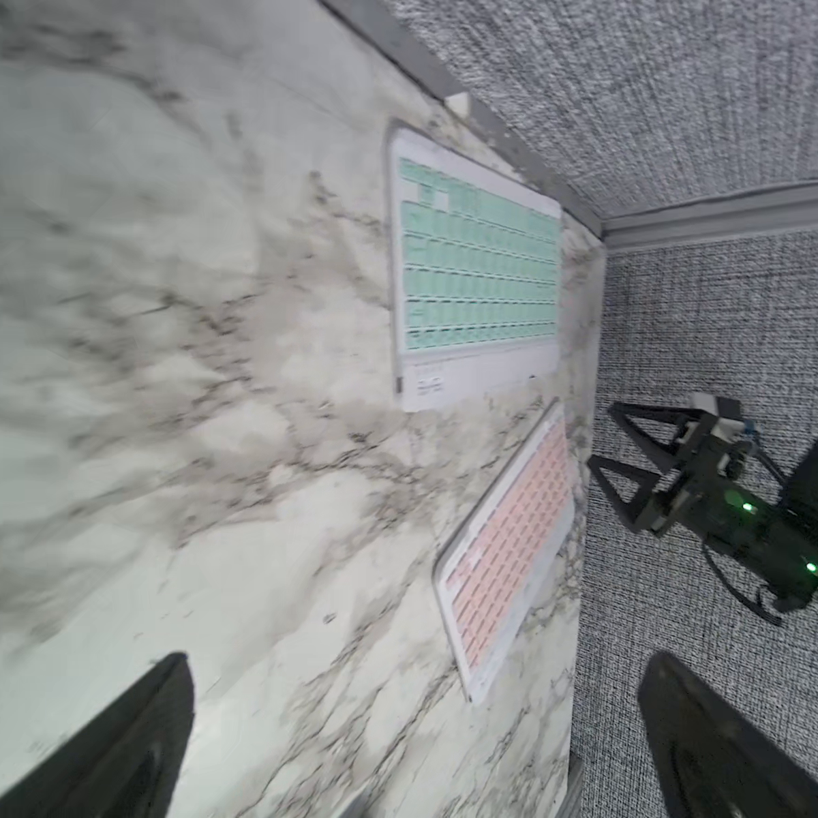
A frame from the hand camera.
Give the end-effector-frame move to the mint keypad at [477, 283], all three parts. Answer in centimeters. Leave out the unit. Use signs: + is left and down and forward.
(-4.8, -2.0, 26.9)
How far ahead along the tool axis is the pink keypad at [513, 544] from the TCP (centimeters)? Leave out the unit.
26.3
In the left-right direction, how far is the pink keypad at [513, 544] from the fingers (centimeters)? Leave out the unit. Count left as positive.
-9.5
